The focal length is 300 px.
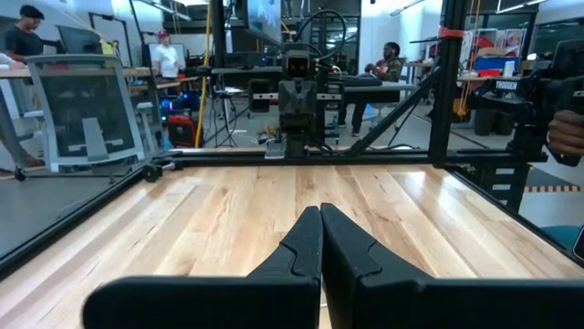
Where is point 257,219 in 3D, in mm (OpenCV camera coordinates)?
(-63, 90, 511)

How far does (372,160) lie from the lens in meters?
0.78

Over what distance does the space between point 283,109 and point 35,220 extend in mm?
2294

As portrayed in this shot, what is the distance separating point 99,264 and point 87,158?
1849 mm

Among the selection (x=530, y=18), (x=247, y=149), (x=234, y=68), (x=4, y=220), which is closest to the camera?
(x=247, y=149)

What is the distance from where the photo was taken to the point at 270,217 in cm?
51.7

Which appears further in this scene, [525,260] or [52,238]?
[52,238]

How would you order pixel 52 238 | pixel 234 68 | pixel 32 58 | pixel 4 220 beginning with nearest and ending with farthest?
pixel 52 238 → pixel 234 68 → pixel 32 58 → pixel 4 220

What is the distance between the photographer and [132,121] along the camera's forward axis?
6.585 feet

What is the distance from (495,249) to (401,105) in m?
0.41

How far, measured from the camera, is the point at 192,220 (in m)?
0.51

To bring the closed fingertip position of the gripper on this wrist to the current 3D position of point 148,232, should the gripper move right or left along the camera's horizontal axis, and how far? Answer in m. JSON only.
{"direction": "left", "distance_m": 0.249}

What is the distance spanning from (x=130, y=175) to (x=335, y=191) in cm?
47.3

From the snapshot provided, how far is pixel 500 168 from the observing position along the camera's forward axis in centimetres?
77.2

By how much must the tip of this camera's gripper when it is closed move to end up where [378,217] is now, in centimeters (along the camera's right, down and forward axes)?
(13.5, 6.6, 40.1)

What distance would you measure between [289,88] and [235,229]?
274 millimetres

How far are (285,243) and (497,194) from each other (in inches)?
35.62

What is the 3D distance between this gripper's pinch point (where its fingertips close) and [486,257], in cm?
39.4

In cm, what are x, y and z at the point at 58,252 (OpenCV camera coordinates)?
(-34.8, 12.6, 43.1)

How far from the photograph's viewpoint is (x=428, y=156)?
776mm

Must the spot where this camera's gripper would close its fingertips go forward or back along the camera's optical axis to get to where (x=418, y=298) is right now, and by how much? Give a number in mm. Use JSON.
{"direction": "back", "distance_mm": 71}

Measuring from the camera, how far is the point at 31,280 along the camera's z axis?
14.75 inches

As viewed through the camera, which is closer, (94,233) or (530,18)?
(94,233)

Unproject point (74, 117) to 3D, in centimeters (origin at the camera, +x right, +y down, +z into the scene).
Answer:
(-140.9, -32.0, 187.3)

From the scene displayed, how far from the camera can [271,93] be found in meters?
0.58

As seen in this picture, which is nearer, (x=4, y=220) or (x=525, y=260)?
(x=525, y=260)

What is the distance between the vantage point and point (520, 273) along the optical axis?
36.4 cm
